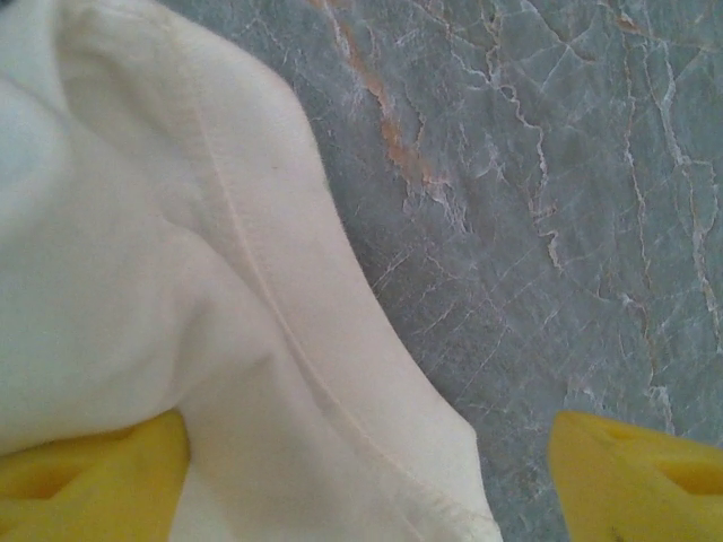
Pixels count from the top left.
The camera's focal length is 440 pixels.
Of the point at (270, 352) and the point at (494, 190), the shallower in depth is the point at (270, 352).
The point at (319, 158) lies at roughly 11.0 centimeters from the camera.
Straight-line distance, the point at (494, 190) to the point at (384, 328): 5.4 centimeters.
Measured from the camera, the point at (455, 77) is 12.3 centimeters away.
A string stretched from the point at (167, 42) to the point at (455, 77) would measure 7.4 centimeters.
Weighing the point at (167, 42) against the point at (384, 328) for camera distance, the nearer is the point at (167, 42).
The range from the camera to the point at (633, 228) is 16.0 centimeters.
